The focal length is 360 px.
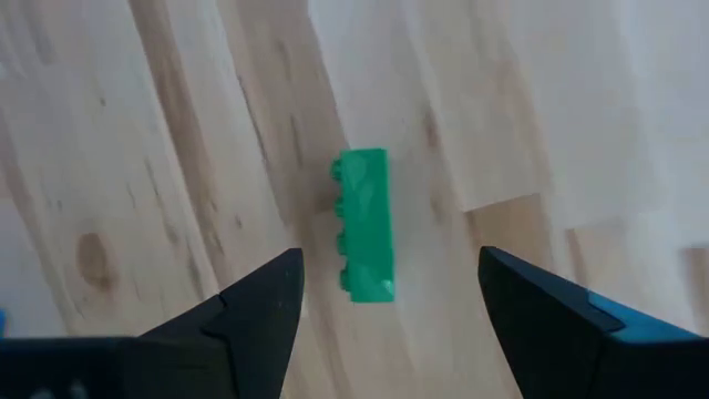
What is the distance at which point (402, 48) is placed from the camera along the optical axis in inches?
6.68

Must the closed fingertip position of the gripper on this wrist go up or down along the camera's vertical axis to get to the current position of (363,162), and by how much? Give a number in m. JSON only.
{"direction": "up", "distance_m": 0.034}

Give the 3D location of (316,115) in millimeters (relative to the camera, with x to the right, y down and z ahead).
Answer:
(-22, -41, 175)

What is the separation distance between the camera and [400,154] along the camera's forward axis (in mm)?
174

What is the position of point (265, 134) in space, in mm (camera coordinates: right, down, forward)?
(-47, -33, 178)

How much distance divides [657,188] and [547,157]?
52 millimetres

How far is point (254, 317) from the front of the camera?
7.0 cm

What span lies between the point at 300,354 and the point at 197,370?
14.4cm

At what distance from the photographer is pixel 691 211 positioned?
164 mm

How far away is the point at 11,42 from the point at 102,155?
7.6 cm

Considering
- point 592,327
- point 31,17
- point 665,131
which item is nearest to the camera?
point 592,327

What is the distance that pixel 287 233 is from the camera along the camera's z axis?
0.181m

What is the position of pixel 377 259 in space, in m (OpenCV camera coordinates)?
(0.007, 0.024, 0.149)

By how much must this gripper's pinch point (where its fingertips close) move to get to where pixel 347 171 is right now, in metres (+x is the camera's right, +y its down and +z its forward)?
(-0.016, -0.030, 0.038)

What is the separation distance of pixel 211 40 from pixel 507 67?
14.4 centimetres

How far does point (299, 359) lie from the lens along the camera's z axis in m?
0.186

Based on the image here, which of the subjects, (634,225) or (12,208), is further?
(12,208)

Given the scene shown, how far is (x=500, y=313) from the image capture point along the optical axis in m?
0.092

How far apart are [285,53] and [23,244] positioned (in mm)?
176

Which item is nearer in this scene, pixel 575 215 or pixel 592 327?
pixel 592 327

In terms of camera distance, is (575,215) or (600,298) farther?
(575,215)

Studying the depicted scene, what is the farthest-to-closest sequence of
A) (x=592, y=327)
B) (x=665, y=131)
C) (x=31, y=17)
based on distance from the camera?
(x=31, y=17)
(x=665, y=131)
(x=592, y=327)

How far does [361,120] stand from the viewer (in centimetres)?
17.4

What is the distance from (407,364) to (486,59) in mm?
153

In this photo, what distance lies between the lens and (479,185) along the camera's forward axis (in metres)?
0.172

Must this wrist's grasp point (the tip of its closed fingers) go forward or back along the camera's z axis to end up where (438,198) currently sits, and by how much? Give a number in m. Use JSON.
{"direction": "forward", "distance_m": 0.065}

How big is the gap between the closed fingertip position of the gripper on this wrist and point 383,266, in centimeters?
4.1
